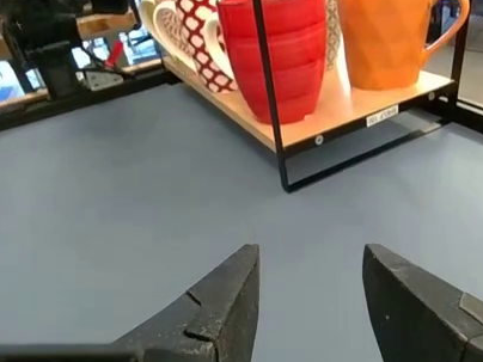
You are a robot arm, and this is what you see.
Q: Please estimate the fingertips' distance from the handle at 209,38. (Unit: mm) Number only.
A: 338
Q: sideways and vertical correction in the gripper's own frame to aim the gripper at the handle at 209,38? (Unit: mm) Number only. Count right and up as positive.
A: [-85, 72]
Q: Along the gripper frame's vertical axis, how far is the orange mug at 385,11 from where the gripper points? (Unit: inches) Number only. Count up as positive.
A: 3.6
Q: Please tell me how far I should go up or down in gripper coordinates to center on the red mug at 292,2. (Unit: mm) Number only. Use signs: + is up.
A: 92
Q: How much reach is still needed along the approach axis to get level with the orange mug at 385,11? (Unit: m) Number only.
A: 0.269
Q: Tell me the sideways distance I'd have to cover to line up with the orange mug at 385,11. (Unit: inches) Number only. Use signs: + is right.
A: 2.9
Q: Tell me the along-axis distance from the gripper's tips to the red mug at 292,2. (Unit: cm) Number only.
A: 21.3
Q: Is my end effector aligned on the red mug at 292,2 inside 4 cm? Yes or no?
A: no
